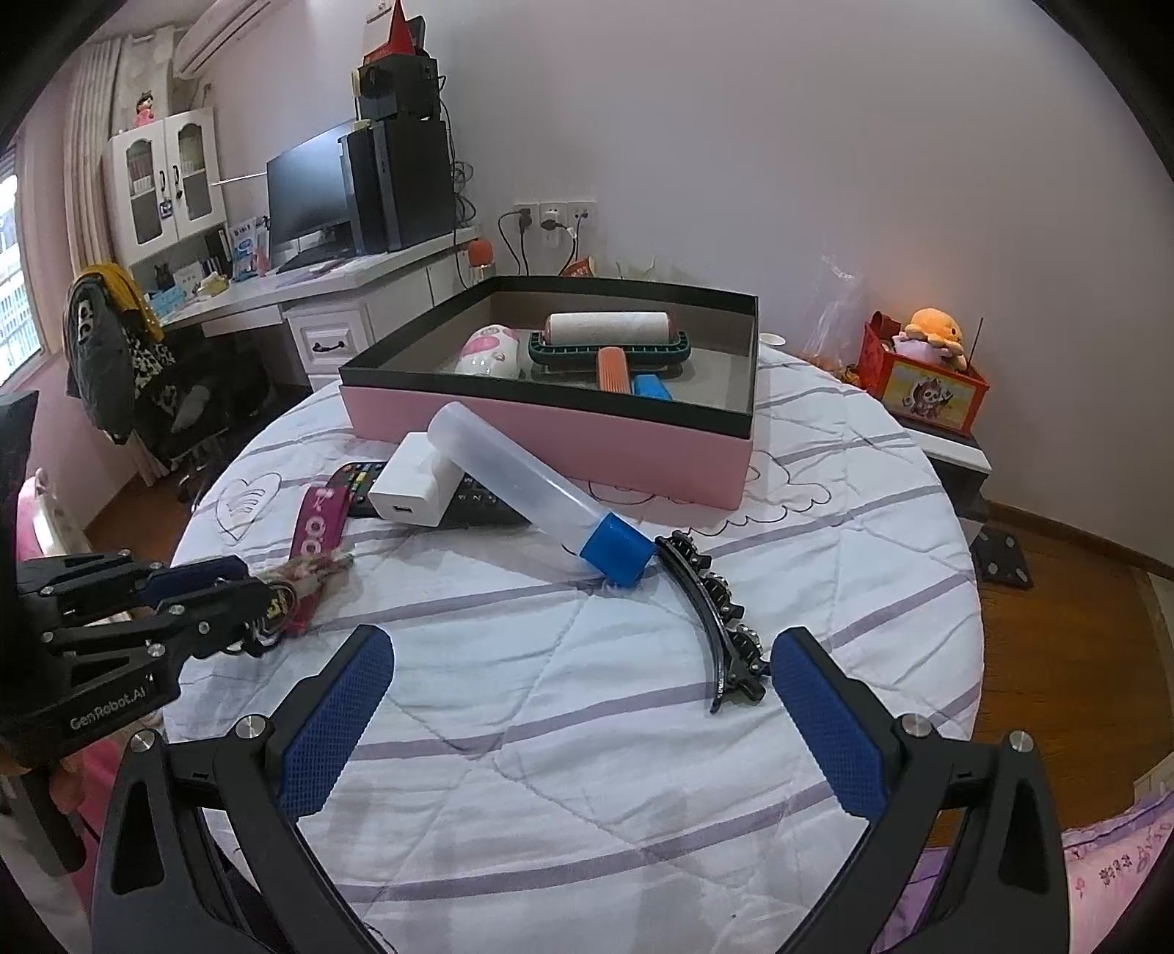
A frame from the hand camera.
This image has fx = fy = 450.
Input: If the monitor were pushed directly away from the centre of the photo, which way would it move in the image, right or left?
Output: Left
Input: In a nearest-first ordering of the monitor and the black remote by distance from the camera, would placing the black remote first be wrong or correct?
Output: Correct
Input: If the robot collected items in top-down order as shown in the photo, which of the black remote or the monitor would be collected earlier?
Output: The monitor
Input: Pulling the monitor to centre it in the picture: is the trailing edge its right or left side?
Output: Left
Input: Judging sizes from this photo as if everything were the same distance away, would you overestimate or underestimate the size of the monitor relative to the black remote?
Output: Underestimate
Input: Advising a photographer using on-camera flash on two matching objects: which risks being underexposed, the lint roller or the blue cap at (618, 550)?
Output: The lint roller
